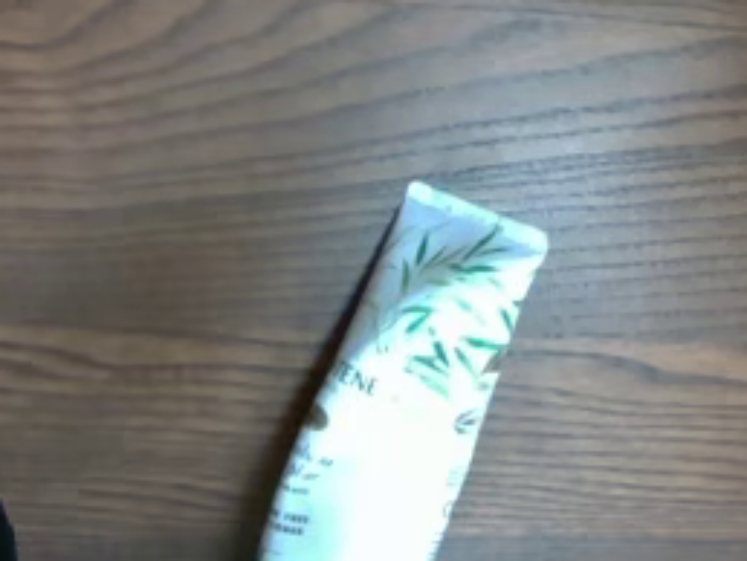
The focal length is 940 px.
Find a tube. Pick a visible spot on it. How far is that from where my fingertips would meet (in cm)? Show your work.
Where the fingertips would meet: pixel (491, 547), depth ≈ 9.5 cm
Tube: pixel (374, 472), depth ≈ 29.2 cm
Forward = object depth − fingertip depth = 29.2 − 9.5 = 19.7 cm
Right of the fingertips ≈ -3.8 cm
Down from the fingertips ≈ 4.6 cm
Distance = √(forward² + right² + down²) = √(19.7² + (-3.8)² + 4.6²) = 20.6 cm
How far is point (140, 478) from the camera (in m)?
0.321
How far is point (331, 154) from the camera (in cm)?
33.7
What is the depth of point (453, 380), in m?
0.296
